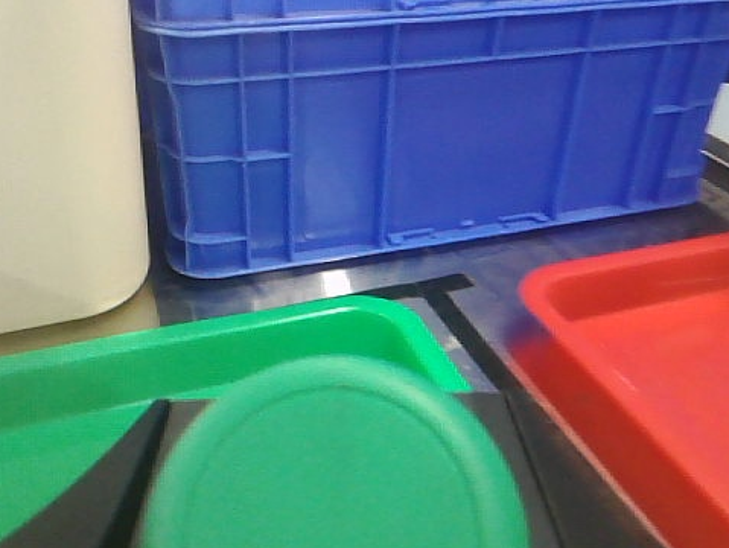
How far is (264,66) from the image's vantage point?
1.349 feet

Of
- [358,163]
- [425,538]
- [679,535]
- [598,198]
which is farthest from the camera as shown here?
[598,198]

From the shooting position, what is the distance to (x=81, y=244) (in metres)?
0.404

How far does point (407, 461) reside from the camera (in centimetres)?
7.9

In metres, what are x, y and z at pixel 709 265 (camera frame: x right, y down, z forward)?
(0.215, -0.005, 0.480)

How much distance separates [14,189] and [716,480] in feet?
1.134

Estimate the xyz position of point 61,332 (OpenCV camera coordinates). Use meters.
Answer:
(-0.172, 0.033, 0.424)

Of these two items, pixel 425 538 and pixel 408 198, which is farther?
pixel 408 198

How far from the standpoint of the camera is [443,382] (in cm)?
36.2

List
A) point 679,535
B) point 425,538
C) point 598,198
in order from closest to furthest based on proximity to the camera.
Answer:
point 425,538
point 679,535
point 598,198

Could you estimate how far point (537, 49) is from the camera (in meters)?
0.470

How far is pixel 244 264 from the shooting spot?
47.3 centimetres

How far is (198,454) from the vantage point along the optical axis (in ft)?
0.264

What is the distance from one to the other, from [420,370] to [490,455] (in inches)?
11.77

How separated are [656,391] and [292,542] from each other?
0.370 metres

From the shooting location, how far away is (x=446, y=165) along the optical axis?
49.3 cm

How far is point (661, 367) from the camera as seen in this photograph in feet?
1.390

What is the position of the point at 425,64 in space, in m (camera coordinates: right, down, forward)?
(0.036, -0.125, 0.446)

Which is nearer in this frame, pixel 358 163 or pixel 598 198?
pixel 358 163

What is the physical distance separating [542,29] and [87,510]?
1.449 ft

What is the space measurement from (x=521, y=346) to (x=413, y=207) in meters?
0.123

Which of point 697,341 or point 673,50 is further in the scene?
point 673,50

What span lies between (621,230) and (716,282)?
8.6 centimetres
